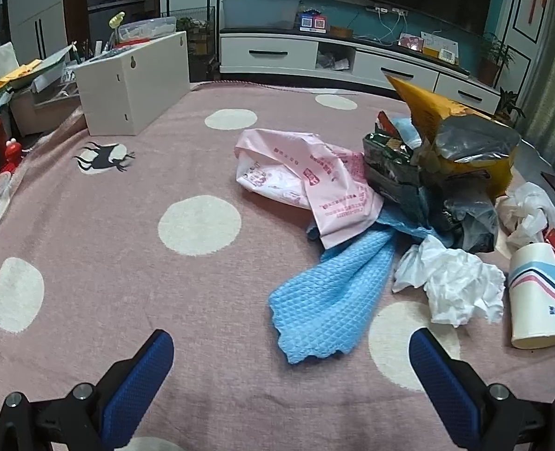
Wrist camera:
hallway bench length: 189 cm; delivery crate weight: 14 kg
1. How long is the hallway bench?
The hallway bench is 189 cm long.
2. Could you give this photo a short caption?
Gripper facing a pile of litter
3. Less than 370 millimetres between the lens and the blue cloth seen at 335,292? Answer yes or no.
yes
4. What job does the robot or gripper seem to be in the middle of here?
It seems to be picking up or sorting the rubbish lying on the spotted surface.
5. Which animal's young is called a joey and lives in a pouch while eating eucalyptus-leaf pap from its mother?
The koala
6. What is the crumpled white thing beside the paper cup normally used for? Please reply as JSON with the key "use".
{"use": "wiping or cleaning up small messes"}
